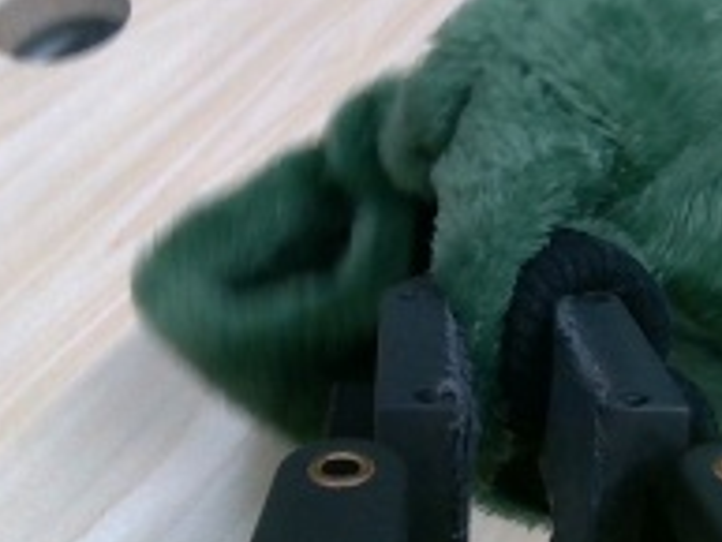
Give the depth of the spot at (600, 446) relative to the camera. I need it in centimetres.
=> 7.4 centimetres
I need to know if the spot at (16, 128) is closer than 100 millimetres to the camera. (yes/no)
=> no
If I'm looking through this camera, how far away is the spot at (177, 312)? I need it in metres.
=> 0.149 metres
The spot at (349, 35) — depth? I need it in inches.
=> 11.3 inches
